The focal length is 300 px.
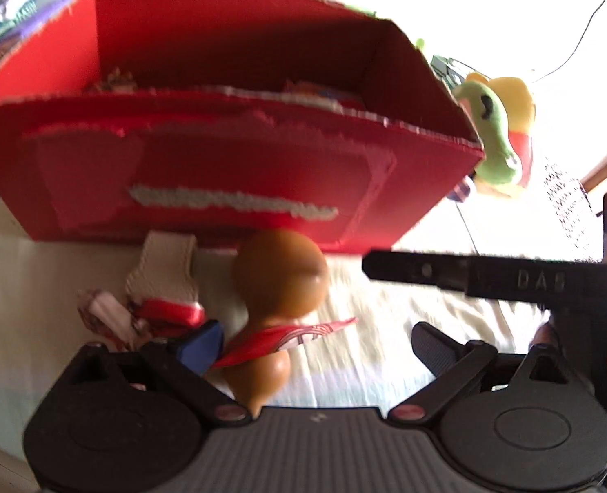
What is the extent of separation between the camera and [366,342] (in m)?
0.215

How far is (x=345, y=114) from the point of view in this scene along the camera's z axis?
0.120m

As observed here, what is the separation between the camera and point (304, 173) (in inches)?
6.01

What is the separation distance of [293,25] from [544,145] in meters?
1.158

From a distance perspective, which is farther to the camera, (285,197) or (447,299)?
(447,299)

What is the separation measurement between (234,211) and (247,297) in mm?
51

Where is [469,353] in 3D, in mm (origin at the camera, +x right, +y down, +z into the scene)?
(54, 35, 84)

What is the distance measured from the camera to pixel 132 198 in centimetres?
15.1

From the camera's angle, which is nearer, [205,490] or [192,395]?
[205,490]

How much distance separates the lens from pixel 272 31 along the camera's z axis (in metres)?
0.240

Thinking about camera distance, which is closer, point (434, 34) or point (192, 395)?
point (192, 395)

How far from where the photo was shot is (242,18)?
0.222 meters

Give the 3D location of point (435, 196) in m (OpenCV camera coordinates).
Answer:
(0.084, -0.033, 0.181)

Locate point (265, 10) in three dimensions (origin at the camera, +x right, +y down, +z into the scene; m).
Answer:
(-0.039, -0.218, 0.218)

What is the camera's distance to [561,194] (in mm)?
819

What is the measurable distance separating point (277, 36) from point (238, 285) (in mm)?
239

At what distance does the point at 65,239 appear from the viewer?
0.585 ft

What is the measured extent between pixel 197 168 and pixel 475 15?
2.653ft

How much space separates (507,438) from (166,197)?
0.177m

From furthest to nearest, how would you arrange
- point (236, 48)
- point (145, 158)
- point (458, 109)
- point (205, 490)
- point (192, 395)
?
1. point (236, 48)
2. point (458, 109)
3. point (145, 158)
4. point (192, 395)
5. point (205, 490)

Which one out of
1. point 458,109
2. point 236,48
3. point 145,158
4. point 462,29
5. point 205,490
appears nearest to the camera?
point 205,490

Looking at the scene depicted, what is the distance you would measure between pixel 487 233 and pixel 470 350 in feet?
0.944

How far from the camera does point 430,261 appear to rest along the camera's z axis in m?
0.139
